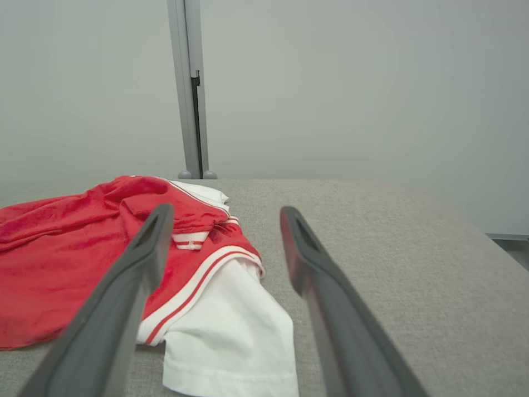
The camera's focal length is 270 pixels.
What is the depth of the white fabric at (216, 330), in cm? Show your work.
Real size ≈ 8.6 cm
Edge pixels: (168, 330), (292, 330)
Size in pixels = 292 − 168 = 124 px
Depth = focal length × real size / size in pixels = 270 × 8.6 / 124 = 18.7 cm
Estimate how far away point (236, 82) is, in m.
0.635
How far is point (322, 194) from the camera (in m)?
0.406
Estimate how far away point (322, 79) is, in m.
0.617
